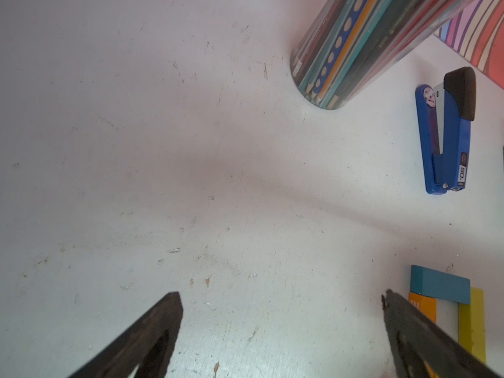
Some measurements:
Estimate how much forward motion is left before the fingertips come level with the light blue block at pixel (x=439, y=283). (Unit: centimeters) -> 10.9 cm
Am I to the right of the light blue block at pixel (x=439, y=283), meaning I should slide left? -> no
